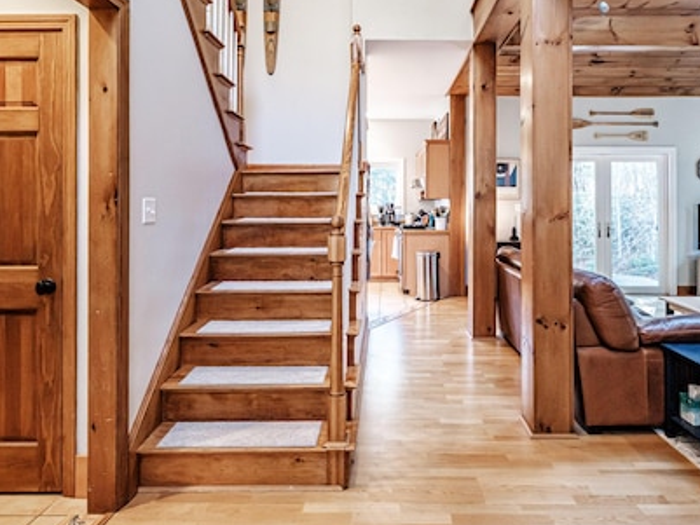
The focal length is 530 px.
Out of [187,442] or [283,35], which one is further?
[283,35]

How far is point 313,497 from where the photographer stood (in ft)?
7.92

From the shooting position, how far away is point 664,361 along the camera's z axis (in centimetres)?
286

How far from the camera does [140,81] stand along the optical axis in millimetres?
2474

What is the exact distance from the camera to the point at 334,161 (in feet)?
17.0

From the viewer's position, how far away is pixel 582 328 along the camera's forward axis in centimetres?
295

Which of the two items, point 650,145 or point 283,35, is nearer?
point 283,35

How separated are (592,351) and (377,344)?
2288 millimetres

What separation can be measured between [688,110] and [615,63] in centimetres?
159

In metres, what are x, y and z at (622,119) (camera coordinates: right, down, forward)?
(3.98, -2.09, 7.30)

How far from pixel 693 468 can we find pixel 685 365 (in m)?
0.52

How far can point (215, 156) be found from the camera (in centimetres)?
361

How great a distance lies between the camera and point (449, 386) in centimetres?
376

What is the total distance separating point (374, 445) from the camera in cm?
290

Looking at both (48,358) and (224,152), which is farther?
(224,152)

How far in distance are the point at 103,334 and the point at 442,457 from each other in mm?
1696

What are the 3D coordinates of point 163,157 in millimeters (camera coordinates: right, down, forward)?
(-947, -541, 2740)

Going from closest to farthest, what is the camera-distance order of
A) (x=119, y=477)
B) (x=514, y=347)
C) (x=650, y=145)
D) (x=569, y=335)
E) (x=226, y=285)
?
(x=119, y=477)
(x=569, y=335)
(x=226, y=285)
(x=514, y=347)
(x=650, y=145)

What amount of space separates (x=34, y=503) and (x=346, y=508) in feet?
4.56

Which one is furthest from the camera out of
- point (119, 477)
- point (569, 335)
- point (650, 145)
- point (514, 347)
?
point (650, 145)

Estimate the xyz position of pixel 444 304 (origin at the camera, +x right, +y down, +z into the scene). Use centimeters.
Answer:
(123, 53, 679)

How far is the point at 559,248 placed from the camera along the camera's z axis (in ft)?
9.25

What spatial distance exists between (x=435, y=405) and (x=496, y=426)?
46 centimetres
